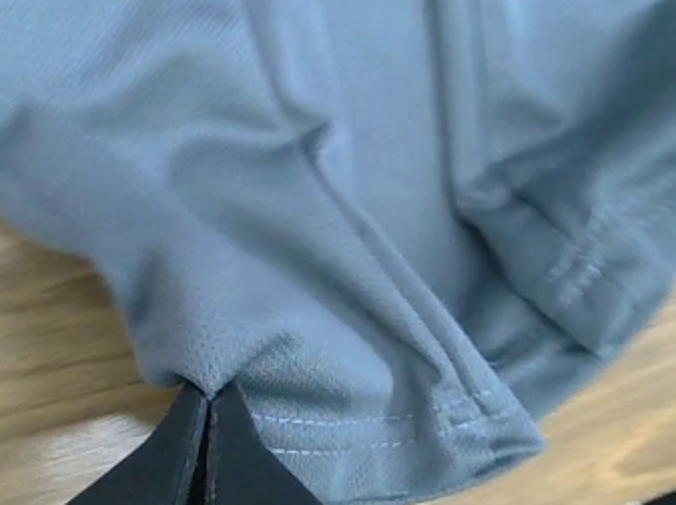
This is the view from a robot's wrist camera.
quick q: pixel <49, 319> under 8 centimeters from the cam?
no

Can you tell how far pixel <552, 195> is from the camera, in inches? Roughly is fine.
The camera sees pixel <552, 195> at a depth of 9 inches.

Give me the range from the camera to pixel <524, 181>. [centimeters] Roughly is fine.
Pixel <524, 181> appears at a camera distance of 23 centimeters.

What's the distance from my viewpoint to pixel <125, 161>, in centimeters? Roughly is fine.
From where the picture was taken, pixel <125, 161> is about 18 centimeters away.

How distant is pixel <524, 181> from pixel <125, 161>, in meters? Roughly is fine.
Straight-line distance, pixel <125, 161> to pixel <524, 181>: 0.11 meters.

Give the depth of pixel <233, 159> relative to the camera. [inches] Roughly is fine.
The camera is separated from pixel <233, 159> by 8 inches.

